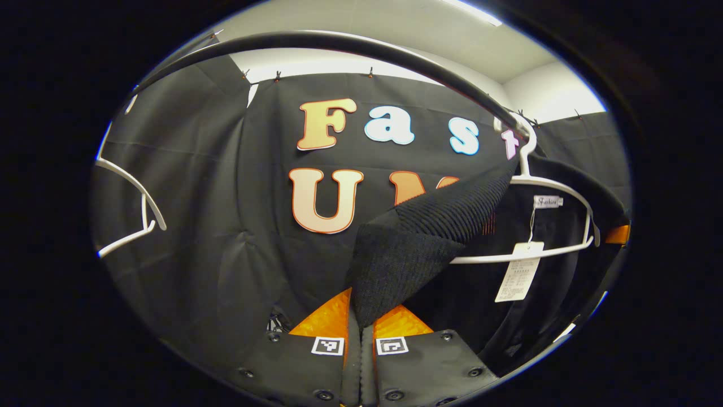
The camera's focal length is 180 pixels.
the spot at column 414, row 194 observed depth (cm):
82
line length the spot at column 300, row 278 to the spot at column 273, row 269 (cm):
16
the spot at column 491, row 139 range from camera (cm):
85
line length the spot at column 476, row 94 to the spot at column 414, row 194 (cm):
73
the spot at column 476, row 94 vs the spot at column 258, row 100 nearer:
spot at column 476, row 94
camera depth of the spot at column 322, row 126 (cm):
82
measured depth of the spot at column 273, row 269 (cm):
85
